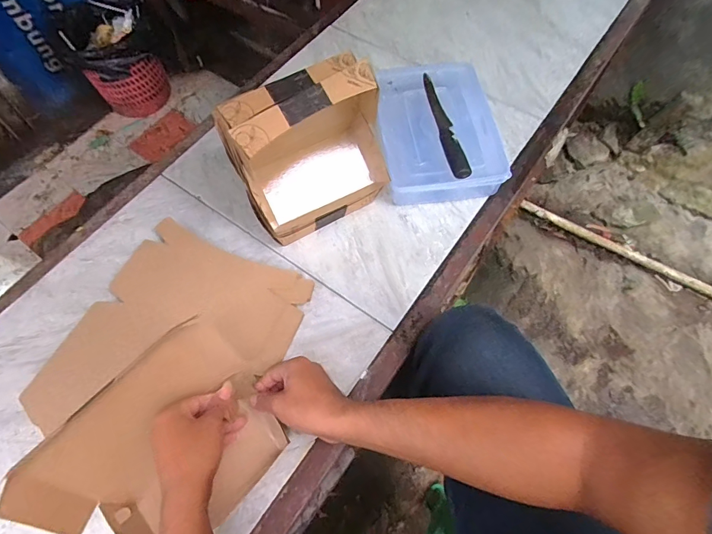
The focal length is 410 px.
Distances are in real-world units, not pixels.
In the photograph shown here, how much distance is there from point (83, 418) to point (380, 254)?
43.0 centimetres

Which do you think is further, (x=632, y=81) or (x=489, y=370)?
(x=632, y=81)

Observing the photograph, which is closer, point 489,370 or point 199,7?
point 489,370

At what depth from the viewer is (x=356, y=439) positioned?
42.8cm

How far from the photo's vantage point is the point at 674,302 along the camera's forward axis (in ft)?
4.212

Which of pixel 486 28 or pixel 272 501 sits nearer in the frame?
pixel 272 501

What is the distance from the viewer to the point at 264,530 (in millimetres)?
484

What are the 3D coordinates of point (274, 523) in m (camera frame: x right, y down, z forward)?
(-0.099, 0.308, 0.487)

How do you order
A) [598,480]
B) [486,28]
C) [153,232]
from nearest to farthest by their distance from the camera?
[598,480], [153,232], [486,28]

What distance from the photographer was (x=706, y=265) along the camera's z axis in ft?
4.601

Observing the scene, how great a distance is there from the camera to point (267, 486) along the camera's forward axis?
19.79 inches

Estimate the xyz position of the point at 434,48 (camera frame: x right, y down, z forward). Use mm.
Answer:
(164, -462, 870)

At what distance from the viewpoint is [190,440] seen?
42.3cm

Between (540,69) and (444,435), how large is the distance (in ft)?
2.452

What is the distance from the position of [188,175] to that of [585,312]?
1168mm

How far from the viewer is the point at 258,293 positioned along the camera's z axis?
608 mm

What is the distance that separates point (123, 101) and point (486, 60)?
1.383m

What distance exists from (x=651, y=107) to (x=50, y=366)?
1.703 meters

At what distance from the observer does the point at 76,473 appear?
0.421 meters

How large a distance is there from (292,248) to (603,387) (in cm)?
102.7

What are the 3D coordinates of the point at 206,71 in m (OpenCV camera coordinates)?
(-0.641, -0.833, 1.714)

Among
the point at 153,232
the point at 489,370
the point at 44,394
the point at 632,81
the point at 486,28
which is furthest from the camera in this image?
the point at 632,81

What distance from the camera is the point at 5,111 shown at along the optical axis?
1501 millimetres
